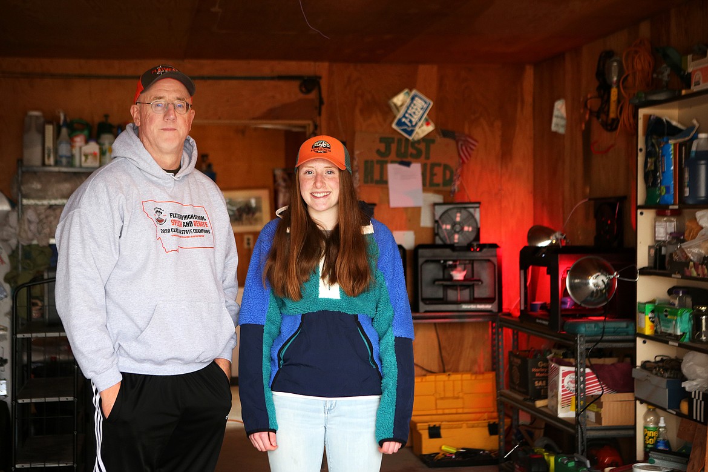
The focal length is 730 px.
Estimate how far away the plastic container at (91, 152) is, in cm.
466.0
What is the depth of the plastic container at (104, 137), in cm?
467.6
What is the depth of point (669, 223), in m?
3.318
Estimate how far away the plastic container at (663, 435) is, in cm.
329.3
